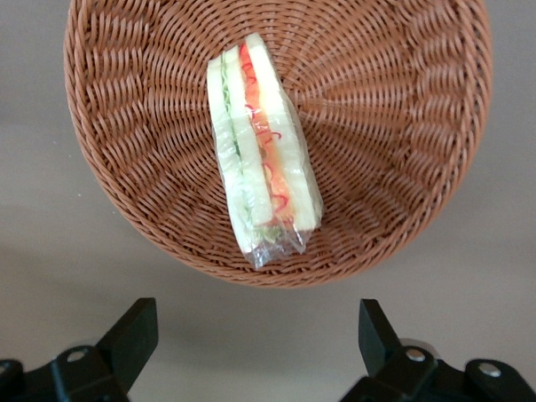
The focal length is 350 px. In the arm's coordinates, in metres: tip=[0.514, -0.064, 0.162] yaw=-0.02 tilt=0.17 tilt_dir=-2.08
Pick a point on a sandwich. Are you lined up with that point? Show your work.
Sandwich: pixel (261, 153)
Going straight down, the gripper lands at: (270, 262)
Gap right in the picture ≈ -0.007 m
Gap up in the picture ≈ 0.059 m
Picture right, in the arm's axes = (cos(yaw), sin(yaw)) = (cos(-0.02), sin(-0.02)) = (1.000, -0.020)
Picture up, in the arm's axes = (-sin(yaw), cos(yaw)) = (0.020, 1.000)
Move = gap right × picture right + gap up × picture up = -0.007 × (1.000, -0.020) + 0.059 × (0.020, 1.000) = (-0.006, 0.059) m
Target = tip + move = (0.514, -0.064) + (-0.006, 0.059) = (0.508, -0.005) m
Distance to move = √((-0.006)² + 0.059²) = 0.059 m
Lined up (within 0.02 m)? 0.059 ≥ 0.02, so no
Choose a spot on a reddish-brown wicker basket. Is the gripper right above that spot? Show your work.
Reddish-brown wicker basket: pixel (399, 109)
Going straight down, the gripper lands at: (270, 262)
Gap right in the picture ≈ 0.092 m
Gap up in the picture ≈ 0.078 m
Picture right, in the arm's axes = (cos(yaw), sin(yaw)) = (cos(-0.02), sin(-0.02)) = (1.000, -0.020)
Picture up, in the arm's axes = (-sin(yaw), cos(yaw)) = (0.020, 1.000)
Move = gap right × picture right + gap up × picture up = 0.092 × (1.000, -0.020) + 0.078 × (0.020, 1.000) = (0.094, 0.076) m
Target = tip + move = (0.514, -0.064) + (0.094, 0.076) = (0.608, 0.012) m
Distance to move = √(0.094² + 0.076²) = 0.121 m
Lined up (within 0.02 m)? 0.121 ≥ 0.02, so no
